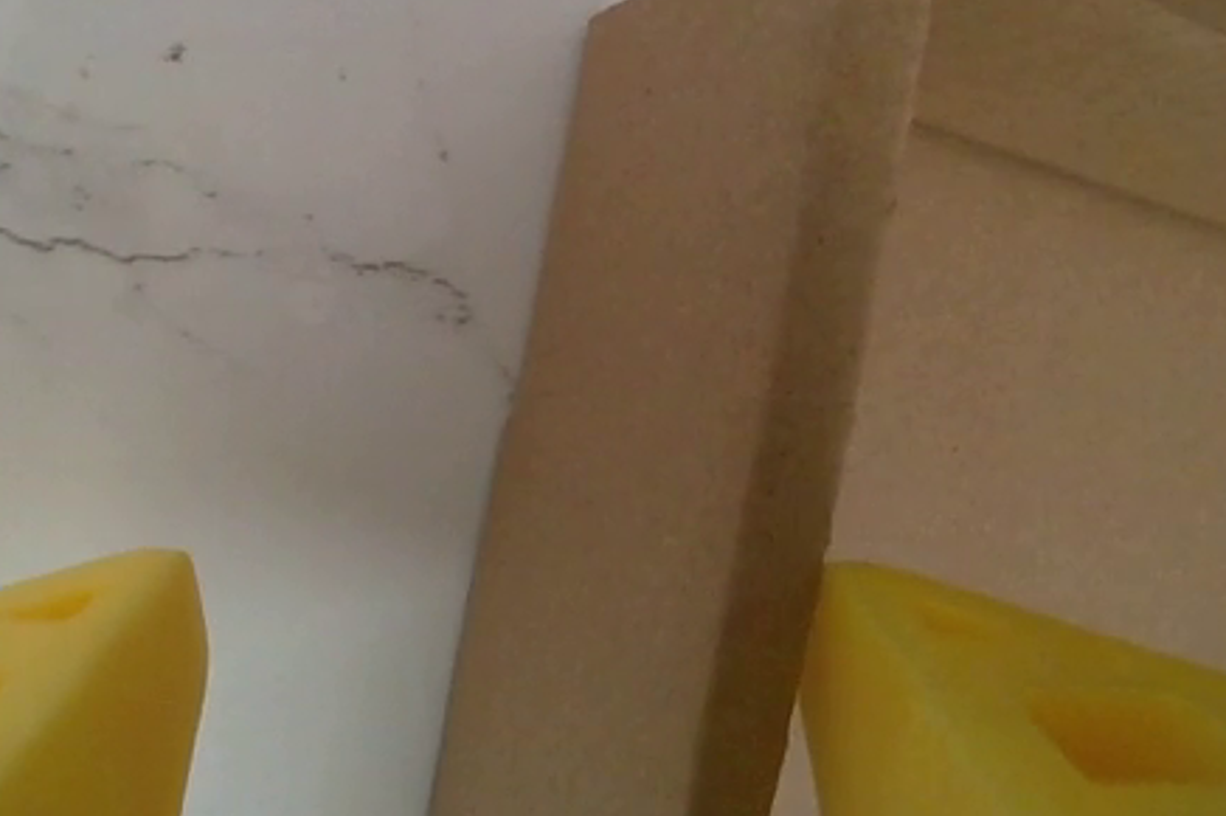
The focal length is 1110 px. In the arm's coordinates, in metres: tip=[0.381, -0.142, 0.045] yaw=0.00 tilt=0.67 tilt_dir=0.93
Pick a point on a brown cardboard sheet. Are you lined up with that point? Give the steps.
Brown cardboard sheet: at (662, 488)
Going straight down, the gripper lands at: (379, 531)
Error right in the image ~ 0.014 m
Error up in the image ~ 0.011 m
Image right, in the arm's axes = (cos(yaw), sin(yaw)) = (cos(0.00), sin(0.00)) = (1.000, 0.000)
Image up, in the arm's axes = (-sin(yaw), cos(yaw)) = (0.000, 1.000)
Move = error right * image right + error up * image up = 0.014 * (1.000, 0.000) + 0.011 * (0.000, 1.000) = (0.014, 0.011) m
Target = tip + move = (0.381, -0.142) + (0.014, 0.011) = (0.395, -0.131) m
Length of the move = sqrt(0.014**2 + 0.011**2) = 0.018 m
Lined up (within 0.02 m)? 0.018 < 0.02, so yes
